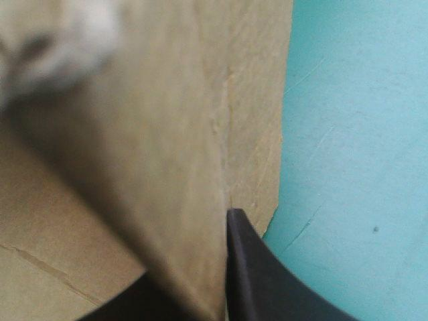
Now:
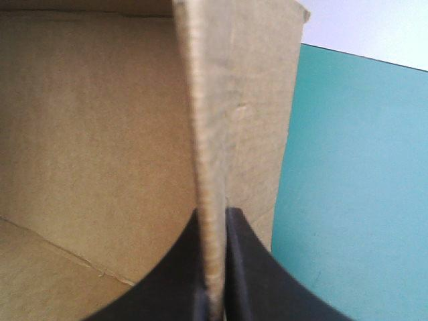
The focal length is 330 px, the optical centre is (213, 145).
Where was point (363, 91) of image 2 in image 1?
out of view
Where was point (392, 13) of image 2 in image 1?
out of view
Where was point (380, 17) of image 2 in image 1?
out of view
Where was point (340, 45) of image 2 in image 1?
out of view
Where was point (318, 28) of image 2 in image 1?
out of view
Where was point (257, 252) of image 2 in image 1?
on the gripper
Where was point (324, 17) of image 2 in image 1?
out of view
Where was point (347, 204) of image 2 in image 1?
out of view
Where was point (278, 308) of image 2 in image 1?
on the gripper
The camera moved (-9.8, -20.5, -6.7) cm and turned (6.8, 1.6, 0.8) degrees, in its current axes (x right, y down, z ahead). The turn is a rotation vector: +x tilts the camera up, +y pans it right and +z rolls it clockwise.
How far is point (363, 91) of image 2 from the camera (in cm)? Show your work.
In image 1: out of view, so can't triangulate
Depth by eye ≈ 43.3 cm
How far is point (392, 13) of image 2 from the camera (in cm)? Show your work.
In image 1: out of view, so can't triangulate
Depth by eye ≈ 48.2 cm
